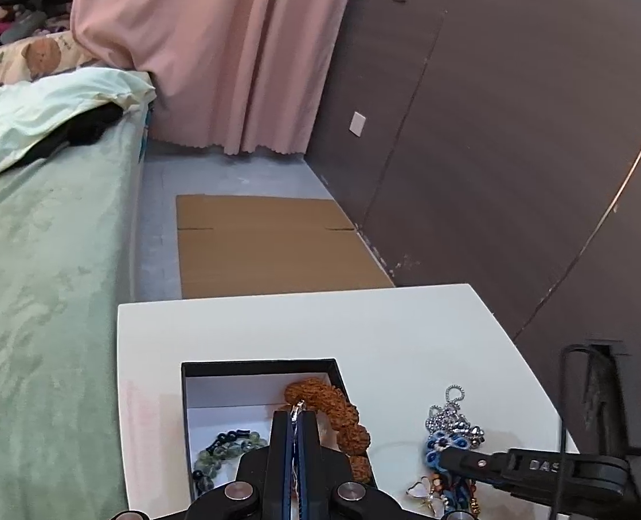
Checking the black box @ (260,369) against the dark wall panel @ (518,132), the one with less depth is the black box.
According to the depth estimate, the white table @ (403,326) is 37.6 centimetres from the camera.
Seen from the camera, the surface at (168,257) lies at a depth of 101.9 centimetres.
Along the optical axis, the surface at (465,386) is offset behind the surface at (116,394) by 10.0 centimetres.
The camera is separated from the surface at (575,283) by 62.0 centimetres.
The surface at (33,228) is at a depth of 34.2 centimetres.
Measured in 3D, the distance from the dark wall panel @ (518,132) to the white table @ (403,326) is 68.4 centimetres.
